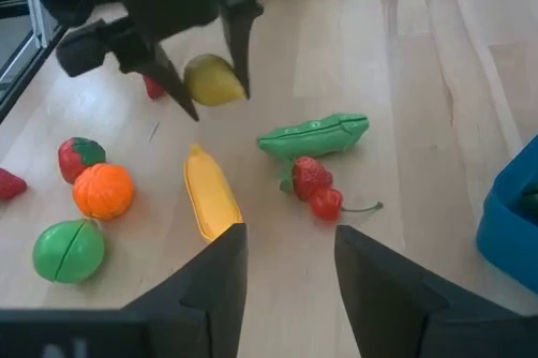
If someone blew on the green fruit near (70, 242) from the side facing the middle of the photo, which way would it drift in the image, right or left?
1. right
2. left
=> 2
Going by the picture, should the green fruit near (70, 242) be shifted left or right to make it more off-centre?
1. left
2. right
=> 1
Which of the green fruit near (70, 242) or the green pea pod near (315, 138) has the larger y coordinate if y increases upward in the image?
1. the green pea pod
2. the green fruit
=> 1
Calling sorted(objects, key=lambda o: o.y) on pixel coordinates with y pointing down, which is last, the green fruit near (70, 242) or the green pea pod?
1. the green fruit
2. the green pea pod
=> 1
